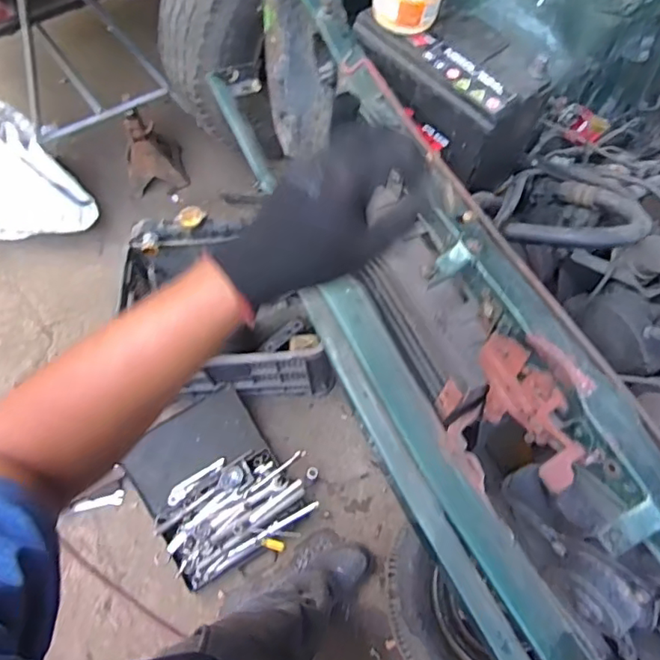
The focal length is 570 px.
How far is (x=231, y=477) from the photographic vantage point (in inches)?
57.86

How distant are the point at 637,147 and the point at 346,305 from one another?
72.6cm

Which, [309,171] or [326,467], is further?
[326,467]

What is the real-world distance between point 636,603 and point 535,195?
1.775ft

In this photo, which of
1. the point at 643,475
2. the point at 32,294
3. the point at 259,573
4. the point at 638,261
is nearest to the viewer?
the point at 643,475

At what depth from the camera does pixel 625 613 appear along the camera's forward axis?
61.2 centimetres

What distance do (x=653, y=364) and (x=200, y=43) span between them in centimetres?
133.6

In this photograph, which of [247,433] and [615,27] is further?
[247,433]

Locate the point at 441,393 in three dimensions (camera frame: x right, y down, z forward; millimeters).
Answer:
(124, 70, 634)

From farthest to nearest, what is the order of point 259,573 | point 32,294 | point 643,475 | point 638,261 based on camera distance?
point 32,294 > point 259,573 > point 638,261 > point 643,475

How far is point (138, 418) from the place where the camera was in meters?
0.39

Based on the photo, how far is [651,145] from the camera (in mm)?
1062

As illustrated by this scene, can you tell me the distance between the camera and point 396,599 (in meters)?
1.27

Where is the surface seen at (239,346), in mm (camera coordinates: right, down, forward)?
(-249, 46, 1579)

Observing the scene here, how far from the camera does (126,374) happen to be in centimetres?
36.9

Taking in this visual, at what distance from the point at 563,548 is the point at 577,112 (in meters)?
0.68

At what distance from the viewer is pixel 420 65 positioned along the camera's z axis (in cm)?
68.5

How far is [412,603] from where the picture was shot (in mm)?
1262

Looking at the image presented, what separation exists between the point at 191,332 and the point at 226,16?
4.412ft

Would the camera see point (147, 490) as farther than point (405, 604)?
Yes

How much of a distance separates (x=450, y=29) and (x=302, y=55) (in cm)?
24.9

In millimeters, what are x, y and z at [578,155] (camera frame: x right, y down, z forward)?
(386, -272, 890)

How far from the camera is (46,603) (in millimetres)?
277
